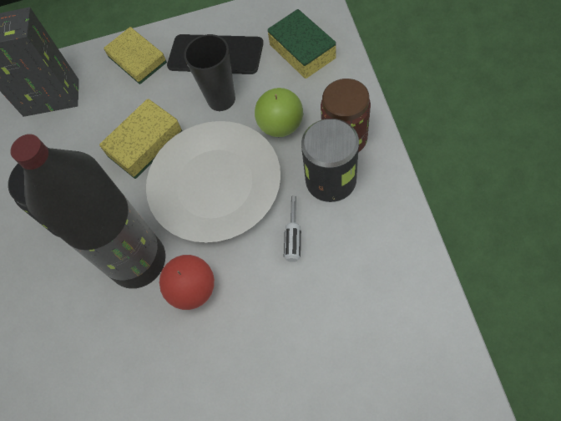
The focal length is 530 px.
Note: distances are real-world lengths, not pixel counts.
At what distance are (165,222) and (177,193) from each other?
0.185 ft

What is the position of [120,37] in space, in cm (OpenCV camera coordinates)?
(-28.2, -30.6, 92.8)

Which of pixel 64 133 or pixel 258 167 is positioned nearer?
pixel 258 167

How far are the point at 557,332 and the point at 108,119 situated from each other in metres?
1.206

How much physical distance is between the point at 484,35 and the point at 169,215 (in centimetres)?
145.7

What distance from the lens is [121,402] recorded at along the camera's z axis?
2.254 ft

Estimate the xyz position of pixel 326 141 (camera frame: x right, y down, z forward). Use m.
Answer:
(0.059, -0.089, 0.695)

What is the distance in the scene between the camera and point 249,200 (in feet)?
2.581

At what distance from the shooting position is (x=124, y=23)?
2019mm

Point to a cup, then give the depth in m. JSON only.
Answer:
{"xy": [215, 76], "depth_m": 0.780}

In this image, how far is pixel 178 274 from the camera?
0.682 metres

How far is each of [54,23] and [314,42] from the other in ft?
5.240

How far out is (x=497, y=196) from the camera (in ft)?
5.158

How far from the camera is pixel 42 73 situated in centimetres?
82.0

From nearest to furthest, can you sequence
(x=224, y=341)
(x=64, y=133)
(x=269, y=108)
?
1. (x=224, y=341)
2. (x=269, y=108)
3. (x=64, y=133)

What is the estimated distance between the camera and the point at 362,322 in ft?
2.306

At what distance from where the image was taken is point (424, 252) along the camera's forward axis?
0.735 meters

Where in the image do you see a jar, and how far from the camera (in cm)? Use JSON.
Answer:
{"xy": [348, 105], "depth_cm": 71.9}

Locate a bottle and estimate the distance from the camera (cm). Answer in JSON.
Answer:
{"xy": [88, 212], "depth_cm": 55.0}

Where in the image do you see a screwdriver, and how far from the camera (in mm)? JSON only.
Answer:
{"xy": [292, 235], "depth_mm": 740}
